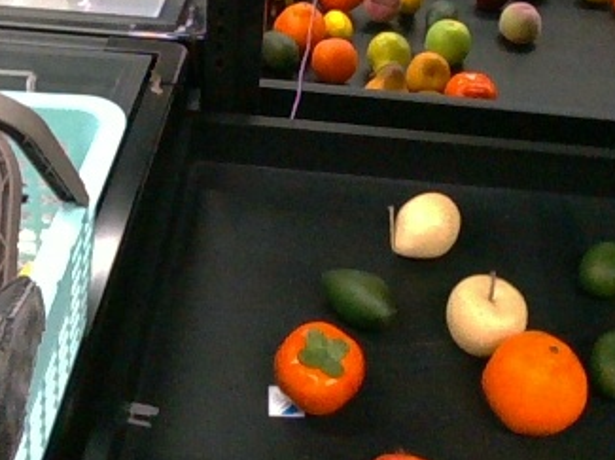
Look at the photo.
Question: the green fruit at column 358, row 294 how wide
(Unit: centimeters)
Answer: 6.4 centimeters.

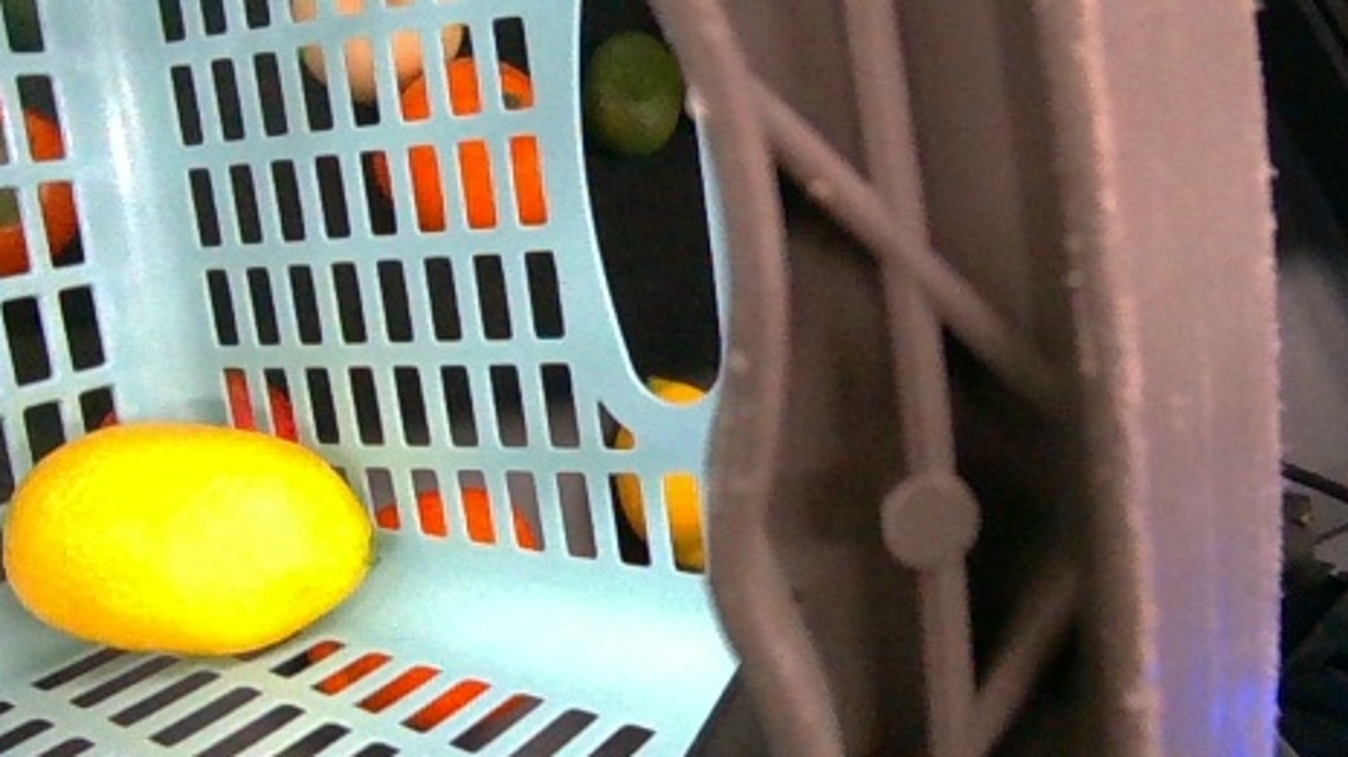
Question: the lemon at column 157, row 538 how wide
(Unit: centimeters)
Answer: 5.4 centimeters.

